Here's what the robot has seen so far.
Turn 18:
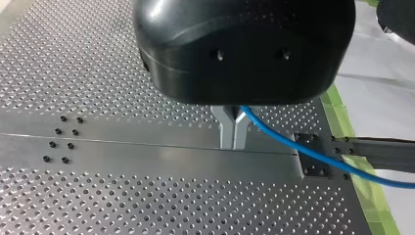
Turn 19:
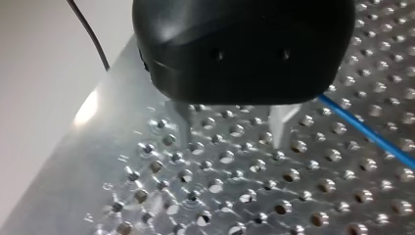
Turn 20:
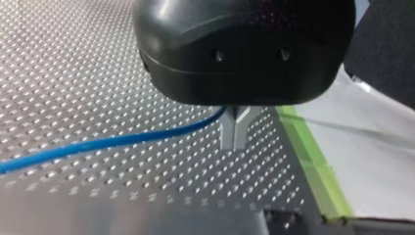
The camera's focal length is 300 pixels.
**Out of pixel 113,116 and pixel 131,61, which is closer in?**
Of the two, pixel 113,116 and pixel 131,61, the one nearest the camera is pixel 113,116.

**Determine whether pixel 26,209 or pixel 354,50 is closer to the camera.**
Of pixel 354,50 and pixel 26,209, the one nearer the lens is pixel 26,209.

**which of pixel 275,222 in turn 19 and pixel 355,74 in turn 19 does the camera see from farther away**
Comparing how far pixel 275,222 in turn 19 and pixel 355,74 in turn 19 are from the camera, the farther is pixel 355,74 in turn 19.

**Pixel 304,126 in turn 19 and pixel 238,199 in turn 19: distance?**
The distance from pixel 304,126 in turn 19 to pixel 238,199 in turn 19 is 64 mm.

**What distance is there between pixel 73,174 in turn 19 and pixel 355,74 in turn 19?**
distance from pixel 73,174 in turn 19 to pixel 355,74 in turn 19 is roughly 202 mm

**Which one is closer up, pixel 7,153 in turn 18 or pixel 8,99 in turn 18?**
Between pixel 7,153 in turn 18 and pixel 8,99 in turn 18, the one closer to the camera is pixel 7,153 in turn 18.

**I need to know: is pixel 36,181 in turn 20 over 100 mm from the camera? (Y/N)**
Y

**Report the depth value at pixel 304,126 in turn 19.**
The depth at pixel 304,126 in turn 19 is 193 mm.

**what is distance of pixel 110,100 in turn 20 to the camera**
In camera coordinates, pixel 110,100 in turn 20 has a depth of 438 mm.

